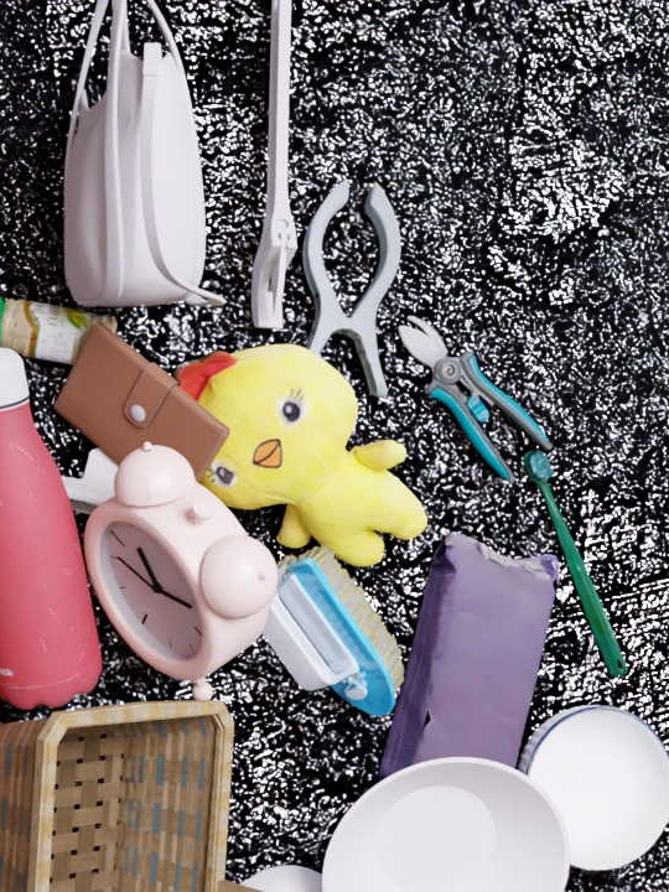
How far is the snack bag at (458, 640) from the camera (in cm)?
84.6
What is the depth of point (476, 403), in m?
0.866
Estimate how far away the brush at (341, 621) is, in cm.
81.2
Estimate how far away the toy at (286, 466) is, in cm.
81.0
